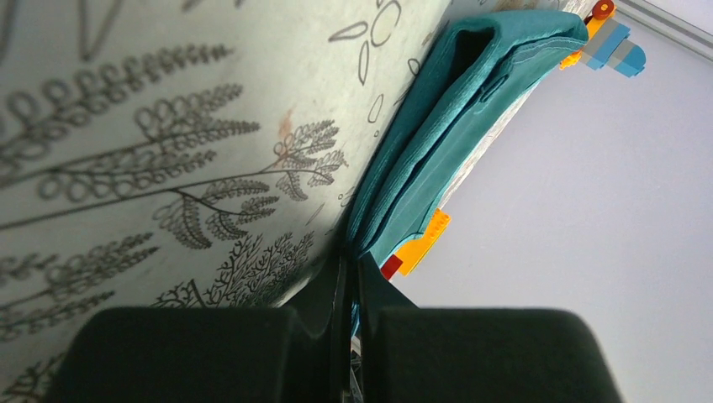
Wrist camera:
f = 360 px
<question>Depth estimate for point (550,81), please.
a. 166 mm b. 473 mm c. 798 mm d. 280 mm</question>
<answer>c</answer>
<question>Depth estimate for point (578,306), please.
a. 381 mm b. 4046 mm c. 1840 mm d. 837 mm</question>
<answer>d</answer>
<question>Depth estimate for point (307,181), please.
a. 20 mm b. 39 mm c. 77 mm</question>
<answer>c</answer>
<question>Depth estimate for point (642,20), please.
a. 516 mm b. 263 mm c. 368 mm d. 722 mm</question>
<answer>d</answer>
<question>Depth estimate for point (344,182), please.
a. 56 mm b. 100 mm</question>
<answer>b</answer>
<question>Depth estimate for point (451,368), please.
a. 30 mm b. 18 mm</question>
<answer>a</answer>
